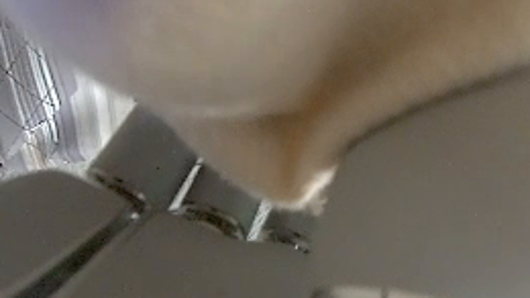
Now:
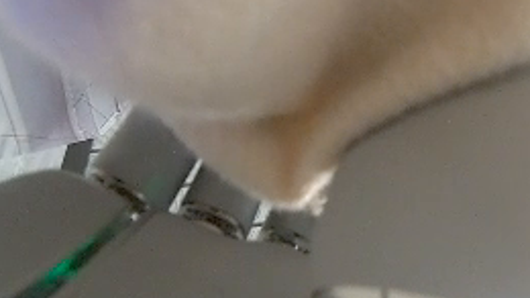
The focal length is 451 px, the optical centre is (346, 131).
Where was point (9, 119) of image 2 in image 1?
out of view
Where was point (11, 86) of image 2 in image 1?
out of view
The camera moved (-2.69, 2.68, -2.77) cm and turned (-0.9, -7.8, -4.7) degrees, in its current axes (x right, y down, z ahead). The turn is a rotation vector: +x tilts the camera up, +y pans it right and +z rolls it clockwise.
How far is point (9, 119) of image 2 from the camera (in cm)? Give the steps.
In image 1: out of view, so can't triangulate
Depth ≈ 66.7 cm
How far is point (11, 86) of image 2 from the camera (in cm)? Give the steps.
In image 1: out of view, so can't triangulate
Depth ≈ 64.1 cm
